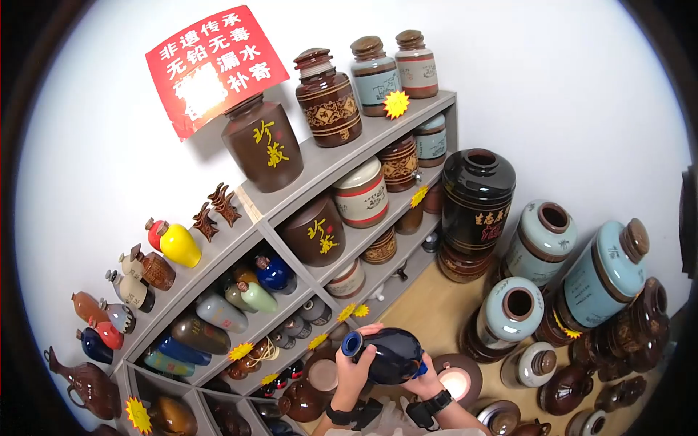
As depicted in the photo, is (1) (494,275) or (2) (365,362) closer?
(2) (365,362)

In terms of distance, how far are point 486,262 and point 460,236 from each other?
31.5 centimetres

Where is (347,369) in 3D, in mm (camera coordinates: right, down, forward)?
(-15, 224, 289)

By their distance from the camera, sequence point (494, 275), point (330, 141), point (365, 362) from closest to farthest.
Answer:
point (365, 362), point (330, 141), point (494, 275)

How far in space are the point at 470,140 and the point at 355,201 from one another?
0.811 m

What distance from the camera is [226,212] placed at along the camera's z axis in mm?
573

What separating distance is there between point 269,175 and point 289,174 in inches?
2.55

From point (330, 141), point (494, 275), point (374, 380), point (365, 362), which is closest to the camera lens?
point (365, 362)

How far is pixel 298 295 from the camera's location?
0.863m

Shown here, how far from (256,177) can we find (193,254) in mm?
314

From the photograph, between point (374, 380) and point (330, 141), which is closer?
point (374, 380)

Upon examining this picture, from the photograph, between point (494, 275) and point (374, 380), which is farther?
point (494, 275)

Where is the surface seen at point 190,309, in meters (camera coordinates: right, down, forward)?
(-0.591, 0.308, 0.585)

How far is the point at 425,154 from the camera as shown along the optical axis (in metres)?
1.103

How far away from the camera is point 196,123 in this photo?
0.486 metres

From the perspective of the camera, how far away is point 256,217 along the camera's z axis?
60.2 centimetres

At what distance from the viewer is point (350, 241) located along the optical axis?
0.992 meters

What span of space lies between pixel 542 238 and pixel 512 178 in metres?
0.321

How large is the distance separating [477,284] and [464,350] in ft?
1.990

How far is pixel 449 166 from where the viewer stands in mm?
1035

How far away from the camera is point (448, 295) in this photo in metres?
1.509

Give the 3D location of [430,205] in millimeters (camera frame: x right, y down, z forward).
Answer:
(468, -109, 1385)

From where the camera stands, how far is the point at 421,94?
0.928 m
